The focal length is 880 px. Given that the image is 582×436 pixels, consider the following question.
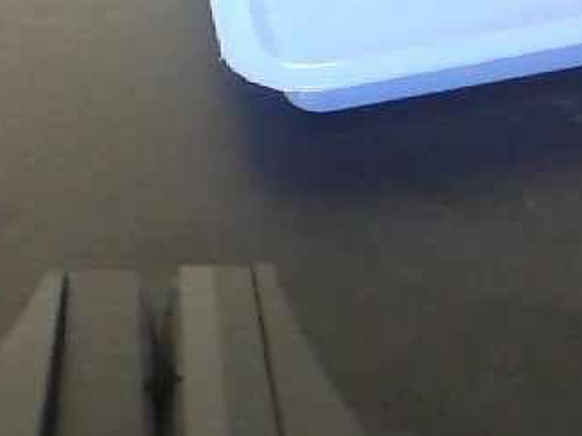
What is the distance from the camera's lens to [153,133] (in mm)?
332

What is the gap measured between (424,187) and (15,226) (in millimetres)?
139

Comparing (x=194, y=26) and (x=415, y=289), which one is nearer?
(x=415, y=289)

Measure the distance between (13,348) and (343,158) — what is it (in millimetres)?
226

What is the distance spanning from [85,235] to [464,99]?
0.467 feet

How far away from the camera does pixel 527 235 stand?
28.2cm

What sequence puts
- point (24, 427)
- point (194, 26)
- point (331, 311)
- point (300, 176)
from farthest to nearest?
1. point (194, 26)
2. point (300, 176)
3. point (331, 311)
4. point (24, 427)

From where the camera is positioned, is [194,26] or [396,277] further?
[194,26]

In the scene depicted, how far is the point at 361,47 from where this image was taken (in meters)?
0.36

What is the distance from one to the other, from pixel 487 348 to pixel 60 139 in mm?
173

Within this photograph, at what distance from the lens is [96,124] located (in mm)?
339

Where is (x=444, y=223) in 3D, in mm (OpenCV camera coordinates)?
(47, 1, 288)

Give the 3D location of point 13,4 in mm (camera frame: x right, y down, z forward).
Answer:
(-134, -103, 412)

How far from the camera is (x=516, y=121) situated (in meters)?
0.32

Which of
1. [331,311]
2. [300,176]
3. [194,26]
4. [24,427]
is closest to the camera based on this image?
[24,427]

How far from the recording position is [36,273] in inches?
11.31

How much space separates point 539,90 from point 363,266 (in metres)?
0.10

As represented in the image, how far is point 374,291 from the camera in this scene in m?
0.27

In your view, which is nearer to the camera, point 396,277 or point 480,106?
point 396,277

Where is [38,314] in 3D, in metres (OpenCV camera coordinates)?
(-0.029, 0.011, 0.101)

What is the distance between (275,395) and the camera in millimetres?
91

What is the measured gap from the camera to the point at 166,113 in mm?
340

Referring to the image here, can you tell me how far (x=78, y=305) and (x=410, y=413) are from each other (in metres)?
0.16
